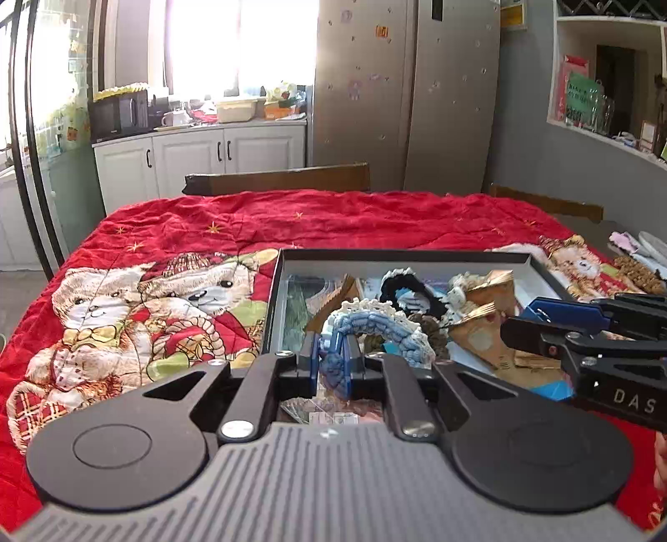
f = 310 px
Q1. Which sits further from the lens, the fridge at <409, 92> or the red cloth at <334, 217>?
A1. The fridge

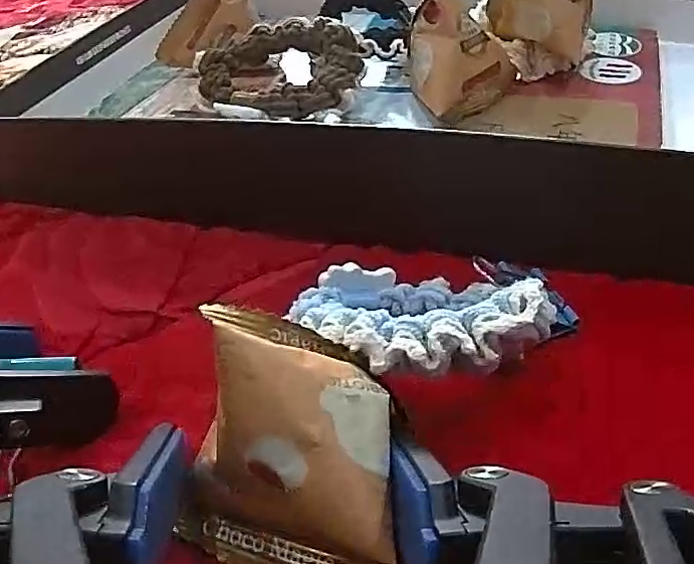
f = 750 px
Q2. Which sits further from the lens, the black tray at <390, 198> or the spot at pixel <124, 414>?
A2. The black tray at <390, 198>

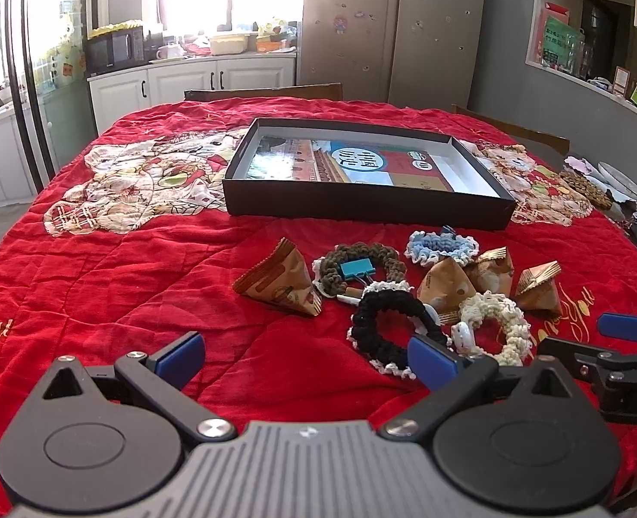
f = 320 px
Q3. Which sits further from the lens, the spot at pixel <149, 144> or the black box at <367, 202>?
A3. The spot at pixel <149, 144>

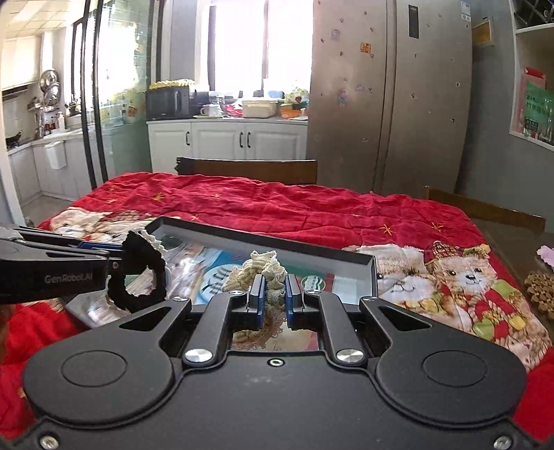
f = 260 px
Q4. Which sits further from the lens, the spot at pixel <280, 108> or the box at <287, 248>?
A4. The spot at pixel <280, 108>

